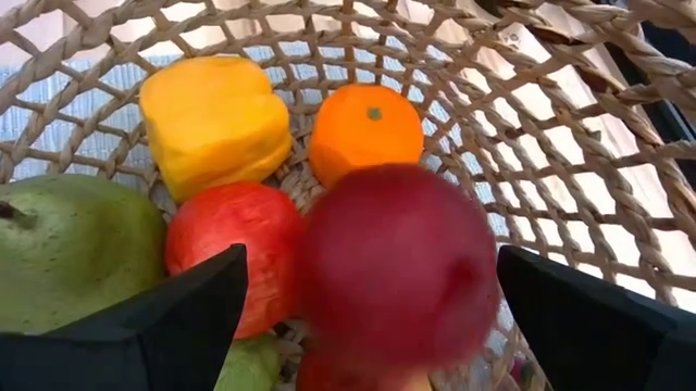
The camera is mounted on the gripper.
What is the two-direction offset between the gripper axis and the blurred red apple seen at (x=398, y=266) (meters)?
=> right 0.006, then down 0.002
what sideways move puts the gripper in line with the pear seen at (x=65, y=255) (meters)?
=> left 0.112
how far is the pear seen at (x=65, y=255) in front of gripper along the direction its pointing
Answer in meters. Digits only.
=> 0.015
